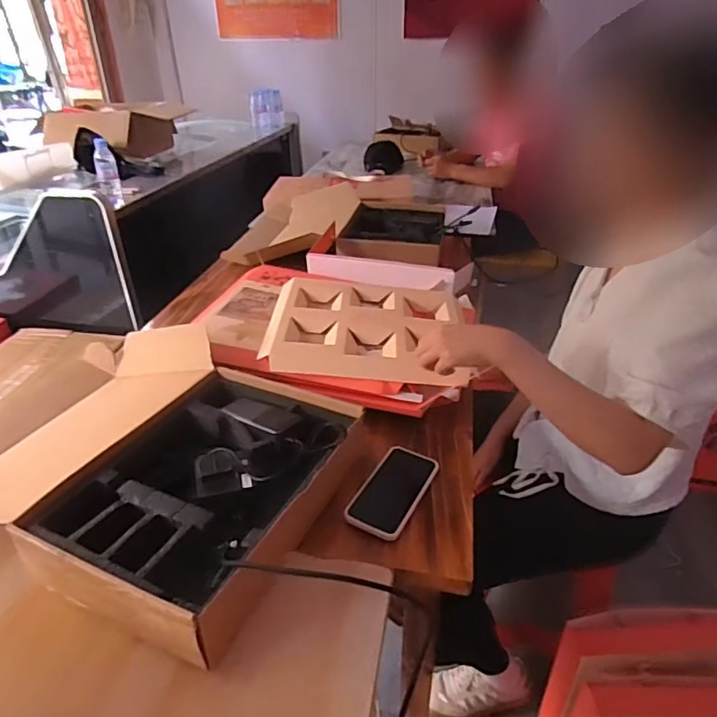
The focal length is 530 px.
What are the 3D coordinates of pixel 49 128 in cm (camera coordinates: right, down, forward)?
(-121.0, -90.2, 208.5)

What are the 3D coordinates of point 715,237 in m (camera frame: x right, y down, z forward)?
(0.499, -0.169, 0.743)

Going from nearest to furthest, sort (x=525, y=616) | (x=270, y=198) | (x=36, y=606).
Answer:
(x=36, y=606)
(x=525, y=616)
(x=270, y=198)

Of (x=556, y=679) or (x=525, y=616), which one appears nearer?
(x=556, y=679)

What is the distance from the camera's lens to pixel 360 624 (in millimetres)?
549

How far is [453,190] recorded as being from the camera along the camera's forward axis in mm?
2398

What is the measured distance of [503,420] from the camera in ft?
3.776

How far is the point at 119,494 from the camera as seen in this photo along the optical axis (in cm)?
64.7

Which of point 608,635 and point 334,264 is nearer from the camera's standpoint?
point 608,635

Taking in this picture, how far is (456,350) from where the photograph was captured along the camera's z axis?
70.5cm

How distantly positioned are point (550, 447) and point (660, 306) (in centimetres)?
34.4

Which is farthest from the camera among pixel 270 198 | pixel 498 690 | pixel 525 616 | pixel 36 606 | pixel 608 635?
pixel 270 198

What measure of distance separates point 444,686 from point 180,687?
2.794 feet

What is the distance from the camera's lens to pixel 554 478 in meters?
0.972

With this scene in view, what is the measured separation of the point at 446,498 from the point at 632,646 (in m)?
0.573

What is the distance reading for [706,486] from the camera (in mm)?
1672

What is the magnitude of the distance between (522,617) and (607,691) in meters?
0.393

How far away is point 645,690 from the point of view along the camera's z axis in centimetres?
93.1

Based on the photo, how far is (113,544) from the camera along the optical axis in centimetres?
57.1

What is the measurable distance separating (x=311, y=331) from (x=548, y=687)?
90.1cm

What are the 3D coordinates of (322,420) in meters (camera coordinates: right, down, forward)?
(-0.050, 0.087, 0.748)

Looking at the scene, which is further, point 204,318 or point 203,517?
point 204,318

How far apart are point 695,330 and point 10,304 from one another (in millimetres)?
2079
